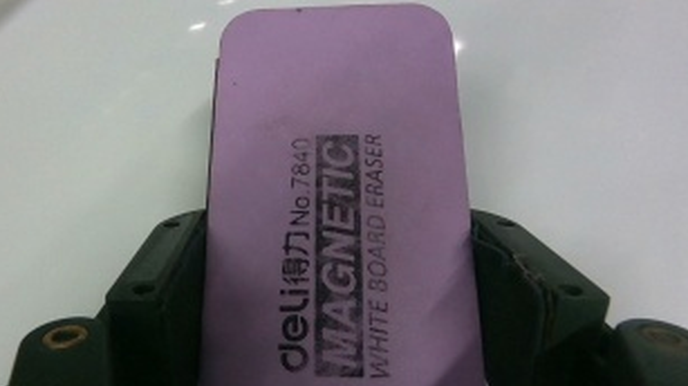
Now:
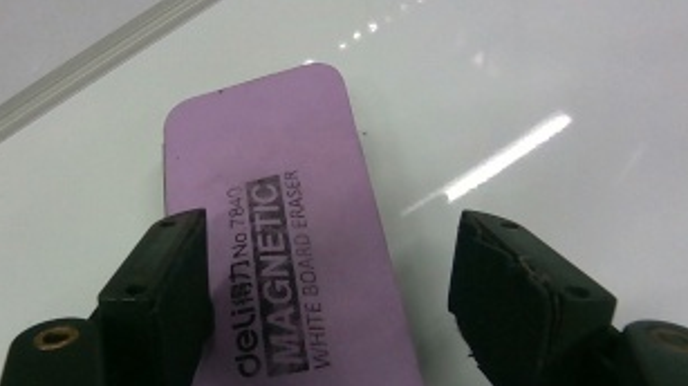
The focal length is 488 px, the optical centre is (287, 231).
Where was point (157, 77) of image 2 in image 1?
out of view
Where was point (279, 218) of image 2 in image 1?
moved
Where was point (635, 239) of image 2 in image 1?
hidden
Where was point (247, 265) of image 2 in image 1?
moved
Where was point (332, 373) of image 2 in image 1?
moved
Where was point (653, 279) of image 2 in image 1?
out of view
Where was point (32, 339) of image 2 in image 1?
on the gripper
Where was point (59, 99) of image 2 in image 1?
out of view
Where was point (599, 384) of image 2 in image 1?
on the gripper
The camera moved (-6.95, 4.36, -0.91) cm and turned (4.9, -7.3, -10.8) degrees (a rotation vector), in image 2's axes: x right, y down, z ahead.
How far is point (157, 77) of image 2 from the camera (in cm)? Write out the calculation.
Same point in image 1: out of view, so can't triangulate
Depth by eye ≈ 18.0 cm
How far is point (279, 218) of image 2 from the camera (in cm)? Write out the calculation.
Same point in image 1: it moved, so can't triangulate
Depth by eye ≈ 10.2 cm
